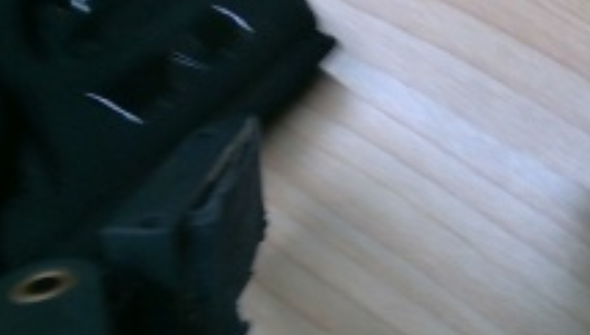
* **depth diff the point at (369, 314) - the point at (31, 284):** 4 cm.
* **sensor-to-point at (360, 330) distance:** 11 cm.
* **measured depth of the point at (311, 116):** 13 cm.
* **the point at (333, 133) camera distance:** 12 cm.
